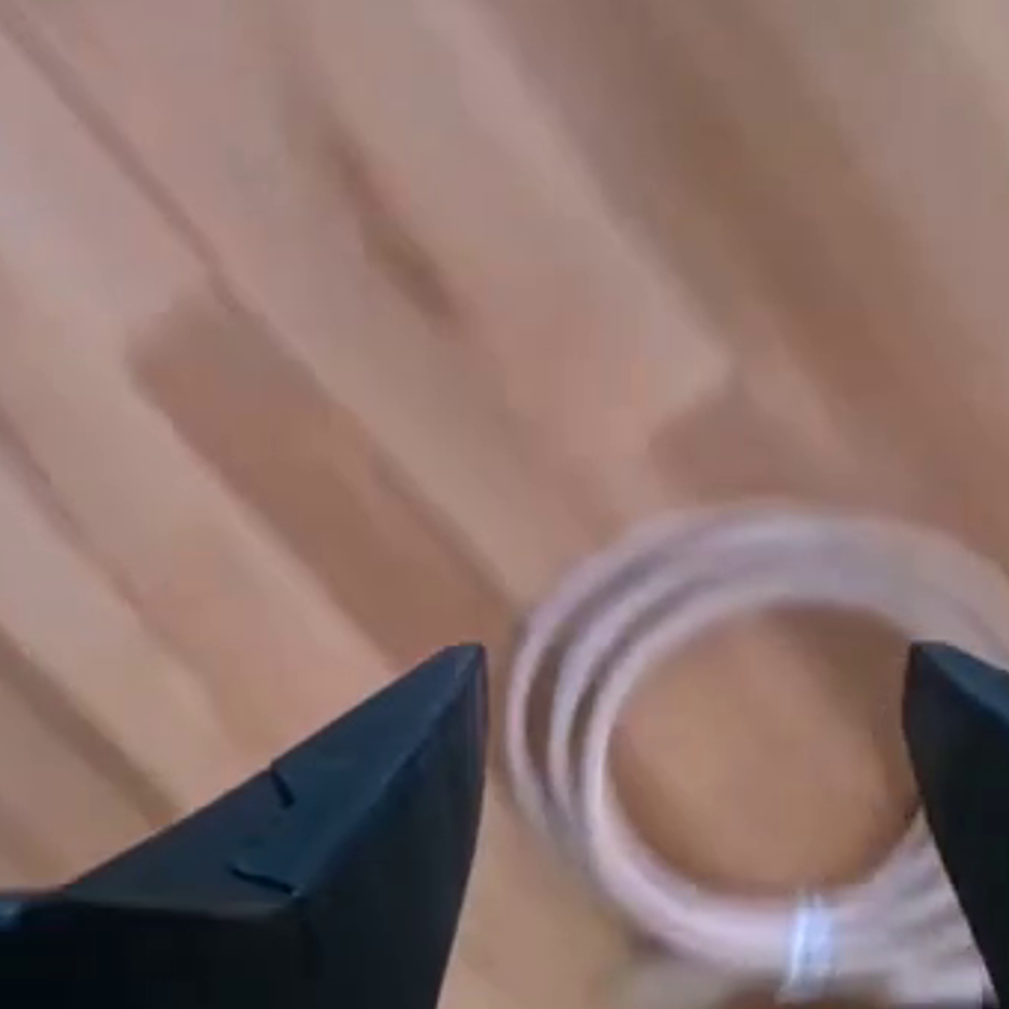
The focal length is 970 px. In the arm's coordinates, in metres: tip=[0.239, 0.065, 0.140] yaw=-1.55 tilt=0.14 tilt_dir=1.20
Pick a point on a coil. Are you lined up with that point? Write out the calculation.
Coil: at (766, 736)
Where the gripper would land: (733, 416)
Offset right in the image ≈ 0.013 m
Offset up in the image ≈ -0.095 m
Image right, in the arm's axes = (cos(yaw), sin(yaw)) = (cos(-1.55), sin(-1.55)) = (0.021, -1.000)
Image up, in the arm's axes = (-sin(yaw), cos(yaw)) = (1.000, 0.021)
Move = offset right × image right + offset up × image up = 0.013 × (0.021, -1.000) + (-0.095) × (1.000, 0.021) = (-0.095, -0.015) m
Goal = tip + move = (0.239, 0.065) + (-0.095, -0.015) = (0.144, 0.050) m
Distance to move = √((-0.095)² + (-0.015)²) = 0.096 m
Lined up (within 0.02 m)? 0.096 ≥ 0.02, so no
